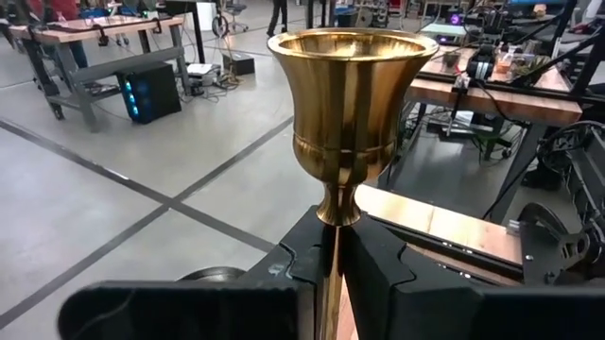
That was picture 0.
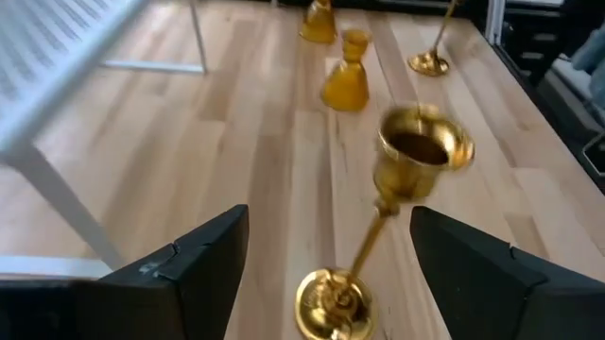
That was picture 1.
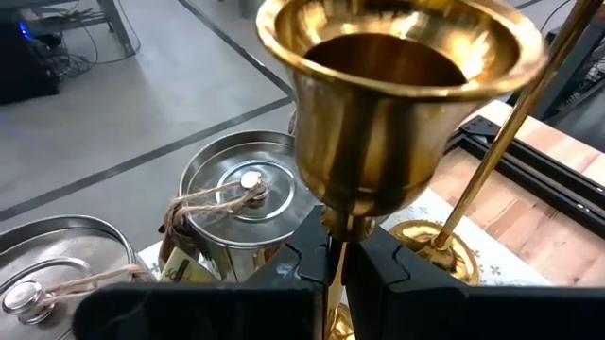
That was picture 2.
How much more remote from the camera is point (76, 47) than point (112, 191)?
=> ~92 cm.
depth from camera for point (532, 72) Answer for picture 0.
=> ~126 cm.
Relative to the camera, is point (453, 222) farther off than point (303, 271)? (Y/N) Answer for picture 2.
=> Y.
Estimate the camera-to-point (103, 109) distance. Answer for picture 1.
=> ~41 cm.
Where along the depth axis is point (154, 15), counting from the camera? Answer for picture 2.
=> ~294 cm.
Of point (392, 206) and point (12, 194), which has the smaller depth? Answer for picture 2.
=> Point (392, 206).
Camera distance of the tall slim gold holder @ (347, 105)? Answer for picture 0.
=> ~7 cm.
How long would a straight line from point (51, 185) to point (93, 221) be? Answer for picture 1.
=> ~6 cm.
